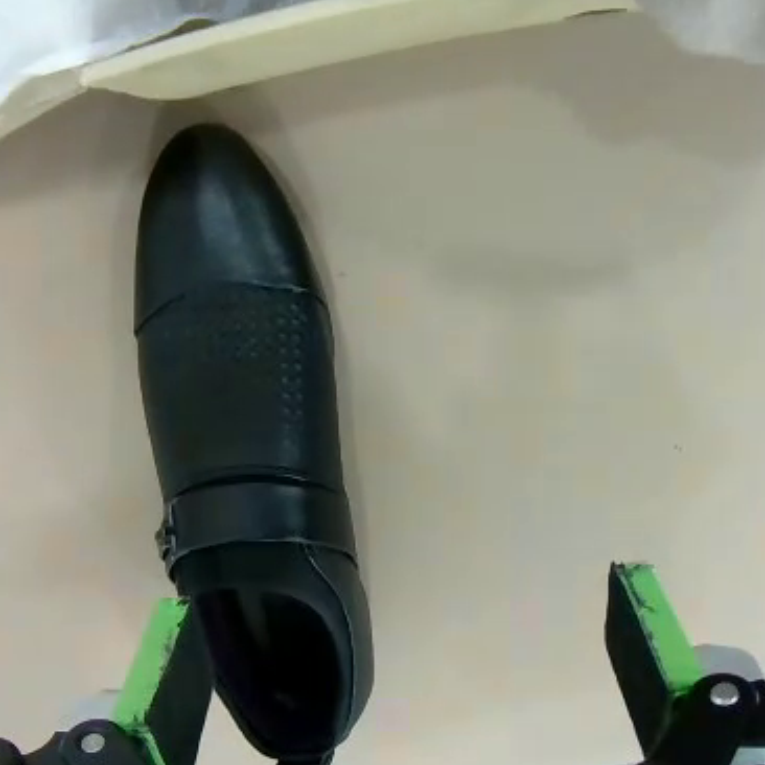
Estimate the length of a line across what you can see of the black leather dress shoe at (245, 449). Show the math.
Actual size: about 7.5 cm
Endpoints: (156, 461), (337, 438)
Apparent size = sqrt((337 - 156)^2 + (461 - 438)^2) = 182 px
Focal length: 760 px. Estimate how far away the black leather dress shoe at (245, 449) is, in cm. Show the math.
Distance = focal length * actual size / apparent size = 760 * 7.5 / 182 = 31.3 cm
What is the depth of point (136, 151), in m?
0.32
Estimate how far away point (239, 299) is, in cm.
28.6
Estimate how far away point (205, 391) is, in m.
0.28
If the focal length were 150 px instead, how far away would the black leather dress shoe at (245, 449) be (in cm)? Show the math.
Distance = focal length * actual size / apparent size = 150 * 7.5 / 182 = 6.2 cm
